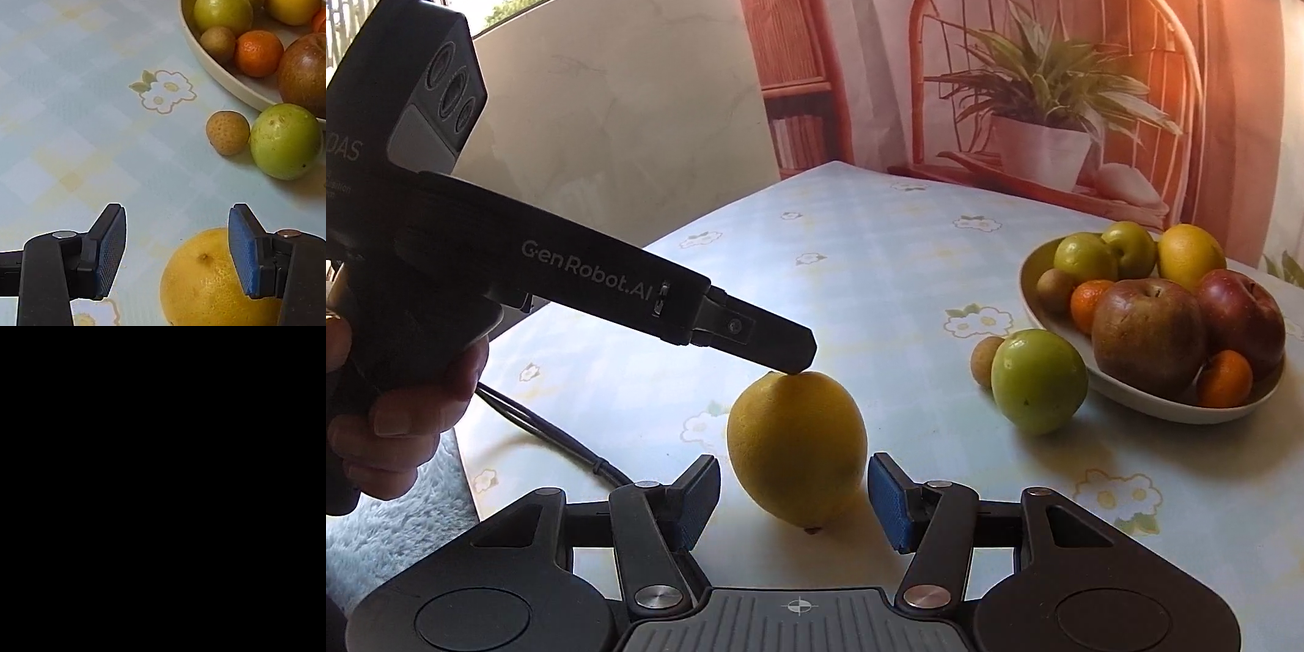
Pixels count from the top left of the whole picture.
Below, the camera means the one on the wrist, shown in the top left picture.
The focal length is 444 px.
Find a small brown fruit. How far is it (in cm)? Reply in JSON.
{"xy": [228, 132], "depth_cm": 26.2}
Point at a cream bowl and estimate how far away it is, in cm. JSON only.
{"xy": [187, 7], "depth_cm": 33.2}
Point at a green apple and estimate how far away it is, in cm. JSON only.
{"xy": [285, 141], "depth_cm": 24.2}
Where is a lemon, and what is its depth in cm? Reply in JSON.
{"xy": [208, 281], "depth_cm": 14.4}
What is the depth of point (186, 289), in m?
0.146
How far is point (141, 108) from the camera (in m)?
0.281
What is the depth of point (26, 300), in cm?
7.1
